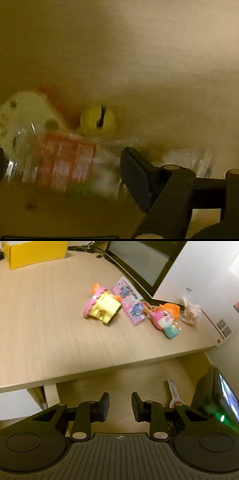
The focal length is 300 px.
Question: Say whether the small yellow ball located at <98, 121> is located less than 31 centimetres from the camera that shot this. (yes/no)
Answer: yes

Question: depth of the spot at pixel <98, 99>
(Unit: centimeters) Number only.
Answer: 17.2

Question: How much distance separates the camera from the spot at pixel <219, 29>? (Unit: centimeters) Number only.
Answer: 15.5

Question: Guess how far the spot at pixel <131, 2> is from the lens. (Unit: centimeters) Number only.
Answer: 15.9

Question: distance camera the spot at pixel <126, 10>
(Unit: centimeters) Number only.
Answer: 16.1

Question: Need depth of the spot at pixel <199, 123> from the camera. (Unit: centimeters) Number only.
Answer: 16.6

Question: How far from the camera would you say the spot at pixel <33, 25> is? (Unit: centimeters) Number only.
Answer: 16.9

